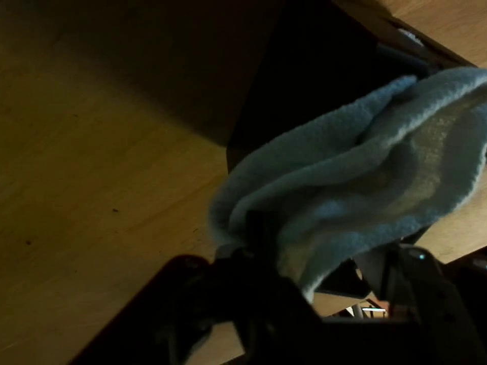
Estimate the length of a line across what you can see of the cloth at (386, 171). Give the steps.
Real span ≈ 4.7 cm
Opposite edges: (346, 105), (421, 228)
Apparent span = sqrt((421 - 346)^2 + (228 - 105)^2) = 144 px
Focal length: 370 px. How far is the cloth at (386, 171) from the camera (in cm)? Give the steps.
Distance = focal length * real span / apparent span = 370 * 4.7 / 144 = 12.1 cm
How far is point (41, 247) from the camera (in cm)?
35.5
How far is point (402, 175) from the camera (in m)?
0.12
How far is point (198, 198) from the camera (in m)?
0.33
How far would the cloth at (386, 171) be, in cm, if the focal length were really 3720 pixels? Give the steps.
Distance = focal length * real span / apparent span = 3720 * 4.7 / 144 = 121.4 cm
